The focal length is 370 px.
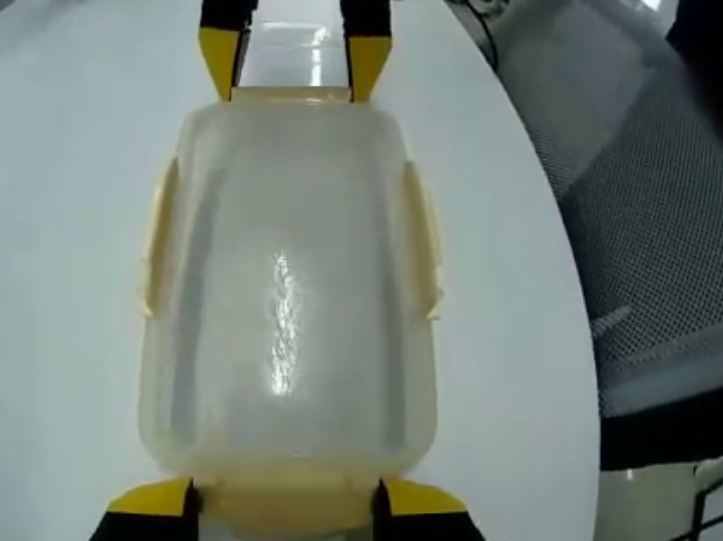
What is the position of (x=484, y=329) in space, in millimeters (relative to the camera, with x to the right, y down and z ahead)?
(66, 30, 186)

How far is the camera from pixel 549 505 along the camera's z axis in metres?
0.147

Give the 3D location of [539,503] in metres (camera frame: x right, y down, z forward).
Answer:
(0.099, 0.116, 0.146)

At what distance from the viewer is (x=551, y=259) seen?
21.9 cm

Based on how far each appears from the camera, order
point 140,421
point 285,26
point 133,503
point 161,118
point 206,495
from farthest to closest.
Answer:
point 285,26
point 161,118
point 140,421
point 206,495
point 133,503

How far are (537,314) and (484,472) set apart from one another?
0.095 m

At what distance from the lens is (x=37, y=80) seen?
25.1 cm

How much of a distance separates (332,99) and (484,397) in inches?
6.62

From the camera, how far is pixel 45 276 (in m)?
0.156

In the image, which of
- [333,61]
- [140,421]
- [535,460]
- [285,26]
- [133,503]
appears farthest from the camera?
[285,26]

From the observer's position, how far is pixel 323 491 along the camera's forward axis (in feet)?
0.330

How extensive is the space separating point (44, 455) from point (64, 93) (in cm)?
32.6

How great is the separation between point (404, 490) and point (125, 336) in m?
0.146

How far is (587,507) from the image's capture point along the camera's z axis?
0.486 ft

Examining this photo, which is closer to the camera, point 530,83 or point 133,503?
point 133,503

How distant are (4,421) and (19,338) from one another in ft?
0.164

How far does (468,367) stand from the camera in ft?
0.573

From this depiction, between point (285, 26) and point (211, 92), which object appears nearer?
point (211, 92)

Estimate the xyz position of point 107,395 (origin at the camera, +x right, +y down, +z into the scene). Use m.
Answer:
(-0.119, 0.058, 0.136)

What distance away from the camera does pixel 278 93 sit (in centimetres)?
16.9

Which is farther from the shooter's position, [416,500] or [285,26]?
[285,26]

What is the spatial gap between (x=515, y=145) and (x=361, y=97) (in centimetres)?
16.2

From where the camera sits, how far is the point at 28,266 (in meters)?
0.156
